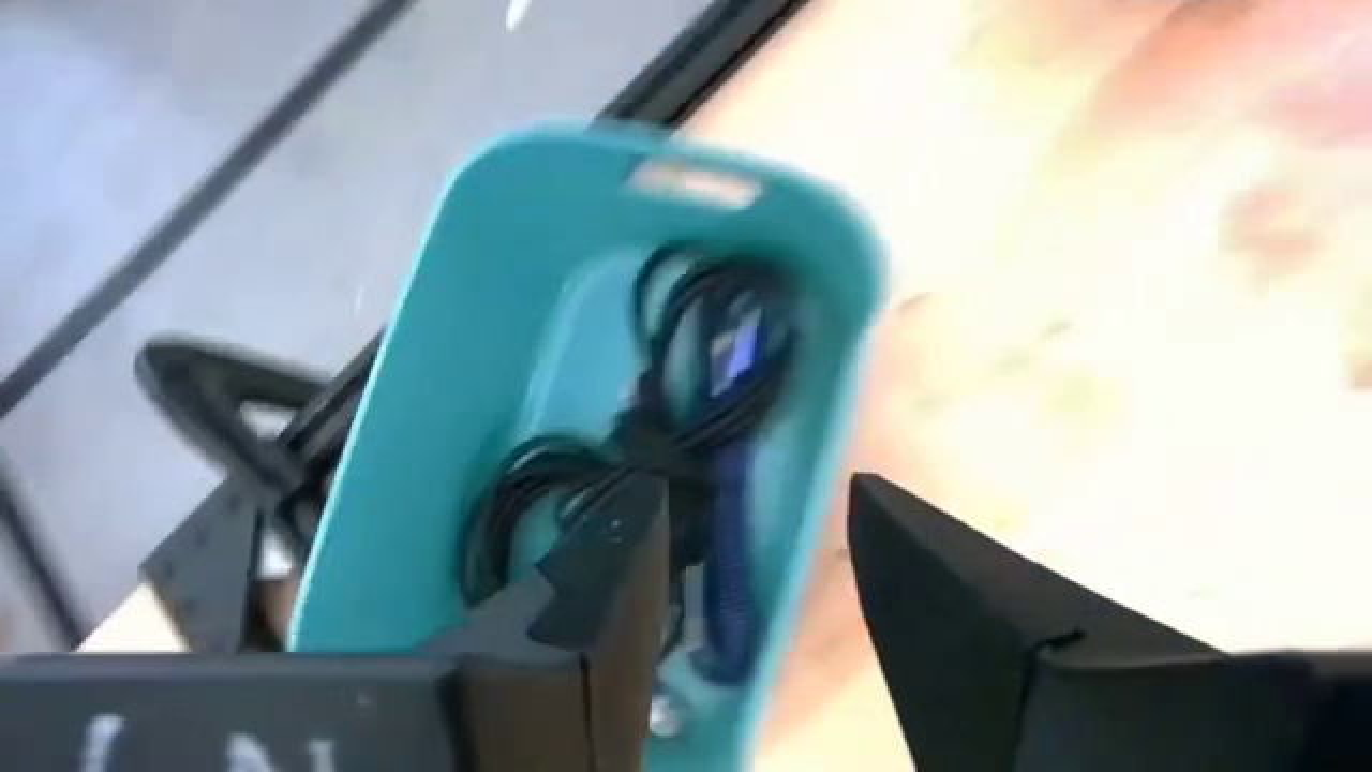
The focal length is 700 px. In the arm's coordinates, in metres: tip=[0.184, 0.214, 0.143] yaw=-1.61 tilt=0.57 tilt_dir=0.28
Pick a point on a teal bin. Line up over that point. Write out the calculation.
Teal bin: at (429, 279)
Where the gripper would land: (800, 519)
Gap right in the image ~ -0.124 m
Gap up in the image ~ 0.083 m
Image right, in the arm's axes = (cos(yaw), sin(yaw)) = (cos(-1.61), sin(-1.61)) = (-0.039, -0.999)
Image up, in the arm's axes = (-sin(yaw), cos(yaw)) = (0.999, -0.039)
Move = gap right * image right + gap up * image up = -0.124 * (-0.039, -0.999) + 0.083 * (0.999, -0.039) = (0.088, 0.121) m
Goal = tip + move = (0.184, 0.214) + (0.088, 0.121) = (0.272, 0.335) m
Distance to move = sqrt(0.088**2 + 0.121**2) = 0.150 m
Lined up before the move (within 0.02 m)? 0.150 >= 0.02, so no
